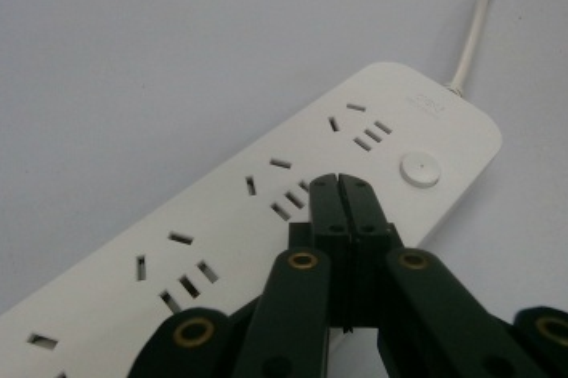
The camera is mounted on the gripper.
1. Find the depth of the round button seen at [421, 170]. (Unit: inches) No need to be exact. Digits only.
5
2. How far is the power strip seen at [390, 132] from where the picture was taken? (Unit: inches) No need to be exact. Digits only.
5
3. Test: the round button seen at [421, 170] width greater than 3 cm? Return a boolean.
false
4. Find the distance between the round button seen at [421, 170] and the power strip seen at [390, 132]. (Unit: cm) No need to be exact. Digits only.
2
